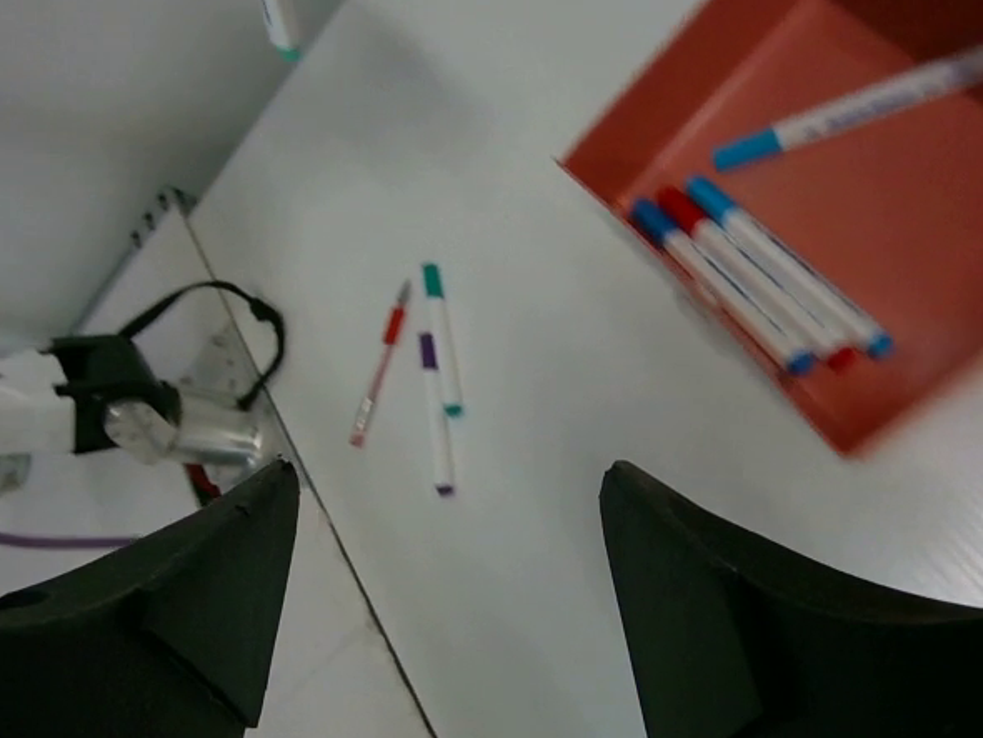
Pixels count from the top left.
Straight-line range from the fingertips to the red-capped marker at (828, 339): 8.1 inches.
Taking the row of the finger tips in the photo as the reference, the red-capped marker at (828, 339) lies above it.
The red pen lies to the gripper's left.
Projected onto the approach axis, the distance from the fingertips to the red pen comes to 11.6 inches.
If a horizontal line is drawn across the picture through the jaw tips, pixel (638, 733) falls below it.
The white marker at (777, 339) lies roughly 7.9 inches from the fingertips.
